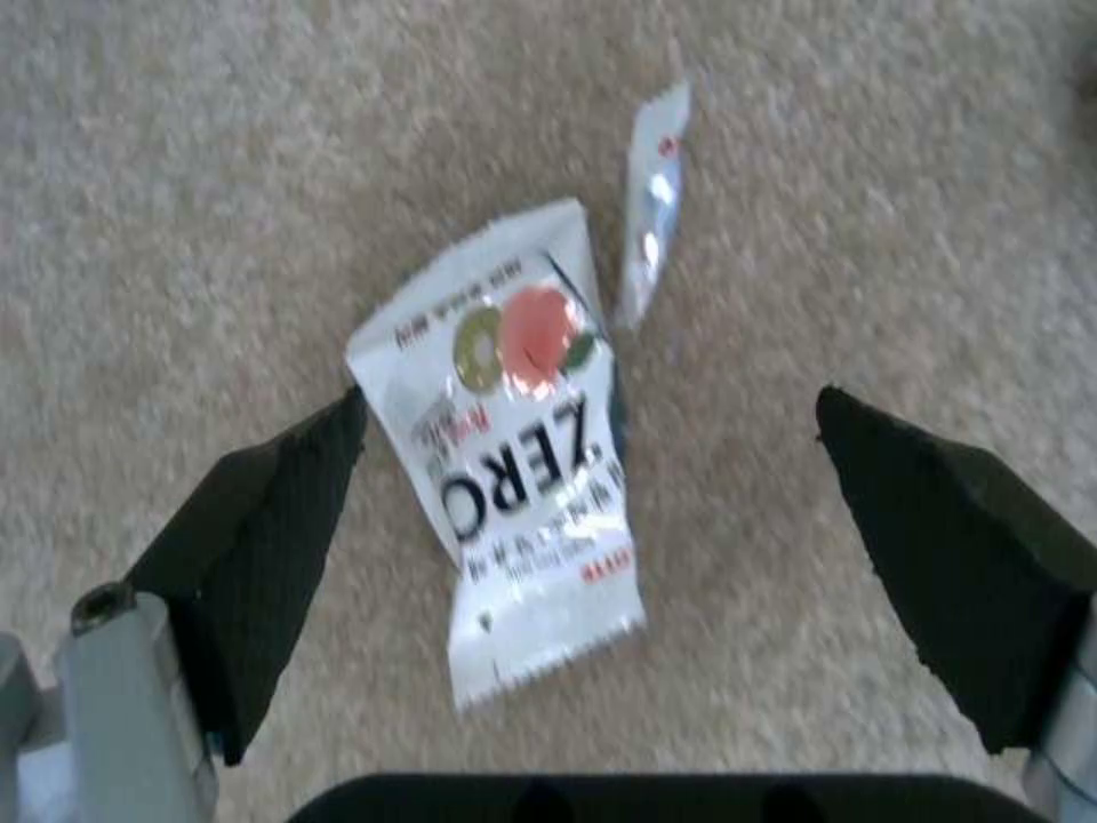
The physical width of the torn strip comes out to 14 mm.
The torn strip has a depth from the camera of 138 mm.
